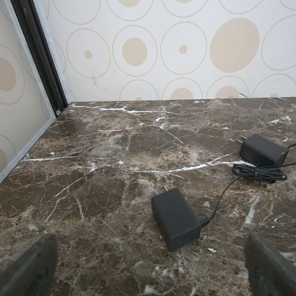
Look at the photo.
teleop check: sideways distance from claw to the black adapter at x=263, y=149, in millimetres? 157 to the right
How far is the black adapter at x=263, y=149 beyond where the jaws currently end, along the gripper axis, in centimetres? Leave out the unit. 16.2
